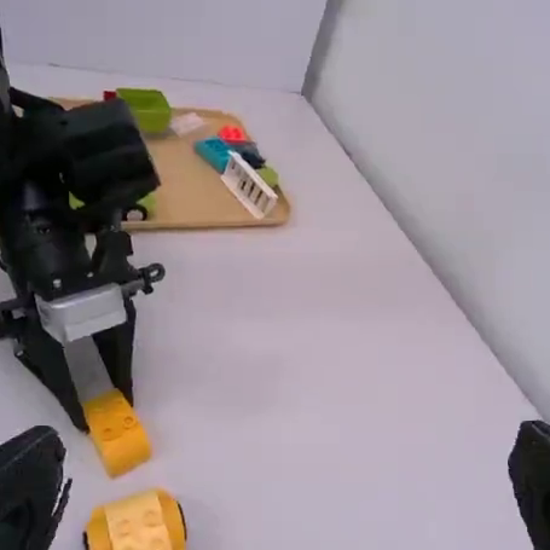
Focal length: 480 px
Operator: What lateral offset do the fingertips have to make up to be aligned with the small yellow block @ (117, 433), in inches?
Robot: 4.8 inches to the left.
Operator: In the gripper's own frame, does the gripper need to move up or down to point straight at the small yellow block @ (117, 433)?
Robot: Down.
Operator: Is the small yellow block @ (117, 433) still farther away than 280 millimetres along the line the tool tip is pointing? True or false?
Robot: False.
